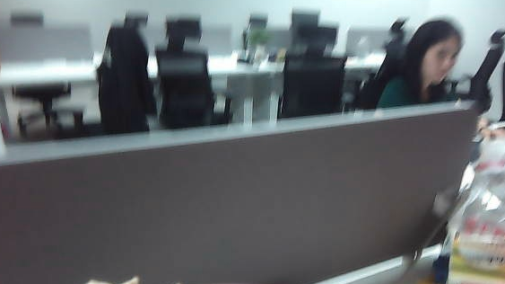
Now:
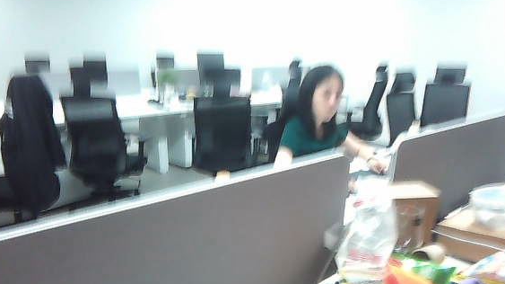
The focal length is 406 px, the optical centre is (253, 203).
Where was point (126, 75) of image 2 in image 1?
[218, 34]
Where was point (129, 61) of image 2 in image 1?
[222, 21]
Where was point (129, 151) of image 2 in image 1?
[216, 107]
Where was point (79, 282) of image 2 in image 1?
[166, 211]
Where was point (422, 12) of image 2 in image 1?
out of view
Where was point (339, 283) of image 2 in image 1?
[449, 256]
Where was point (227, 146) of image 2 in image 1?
[315, 109]
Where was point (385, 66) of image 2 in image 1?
[504, 32]
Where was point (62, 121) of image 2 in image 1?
[155, 75]
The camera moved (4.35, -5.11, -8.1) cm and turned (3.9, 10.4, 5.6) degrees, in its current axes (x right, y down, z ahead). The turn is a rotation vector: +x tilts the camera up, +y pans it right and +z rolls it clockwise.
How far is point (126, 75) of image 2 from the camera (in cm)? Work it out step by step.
In image 1: (218, 34)
Lens distortion: small
Corrected for the turn = (218, 34) rotated by (-3.9, -10.4, -5.6) degrees = (128, 68)
Disparity in y = 68 - 75 = -7 px, too small to triangulate
Depth by eye ≈ 376.4 cm
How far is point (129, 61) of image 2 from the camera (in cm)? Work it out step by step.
In image 1: (222, 21)
Lens distortion: small
Corrected for the turn = (222, 21) rotated by (-3.9, -10.4, -5.6) degrees = (131, 55)
Disparity in y = 55 - 61 = -6 px, too small to triangulate
Depth by eye ≈ 381.4 cm
